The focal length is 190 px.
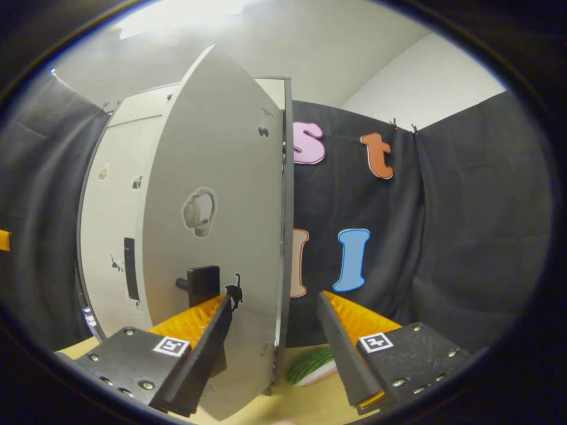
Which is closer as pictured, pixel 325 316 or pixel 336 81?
pixel 325 316

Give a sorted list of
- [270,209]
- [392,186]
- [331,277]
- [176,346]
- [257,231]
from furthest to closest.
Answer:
[392,186] > [331,277] > [270,209] > [257,231] > [176,346]

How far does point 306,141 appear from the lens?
2.482 ft

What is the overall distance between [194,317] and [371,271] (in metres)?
0.85

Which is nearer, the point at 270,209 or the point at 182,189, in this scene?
the point at 182,189

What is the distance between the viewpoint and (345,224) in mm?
762

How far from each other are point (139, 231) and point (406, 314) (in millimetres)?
1200

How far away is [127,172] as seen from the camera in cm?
30.5

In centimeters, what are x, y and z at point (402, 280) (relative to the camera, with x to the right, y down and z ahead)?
(62.2, 39.1, 77.8)

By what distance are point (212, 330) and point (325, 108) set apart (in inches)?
40.73

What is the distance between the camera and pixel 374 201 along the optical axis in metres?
0.80

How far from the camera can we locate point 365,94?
4.729 feet

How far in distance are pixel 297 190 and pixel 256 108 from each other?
482 mm

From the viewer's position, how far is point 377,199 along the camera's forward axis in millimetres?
800

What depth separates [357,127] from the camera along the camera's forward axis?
826mm

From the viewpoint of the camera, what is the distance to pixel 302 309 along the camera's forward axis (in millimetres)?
711

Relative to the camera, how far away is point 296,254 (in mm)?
718

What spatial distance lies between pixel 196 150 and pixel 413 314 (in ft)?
3.90

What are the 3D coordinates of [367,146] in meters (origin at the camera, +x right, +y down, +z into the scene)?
(0.416, -0.371, 0.817)

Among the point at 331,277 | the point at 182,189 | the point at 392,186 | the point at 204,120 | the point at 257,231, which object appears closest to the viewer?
the point at 182,189

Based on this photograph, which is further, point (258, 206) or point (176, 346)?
point (258, 206)

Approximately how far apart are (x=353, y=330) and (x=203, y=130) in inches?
9.27

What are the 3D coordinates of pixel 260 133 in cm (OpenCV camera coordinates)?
(-3.6, -14.9, 28.9)
